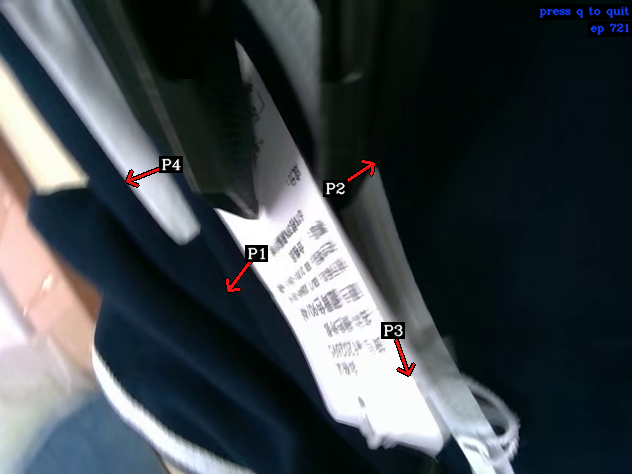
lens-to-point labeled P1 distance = 0.13 m
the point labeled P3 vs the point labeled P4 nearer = The point labeled P3
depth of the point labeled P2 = 0.08 m
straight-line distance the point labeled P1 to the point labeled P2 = 0.08 m
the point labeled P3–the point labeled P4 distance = 0.10 m
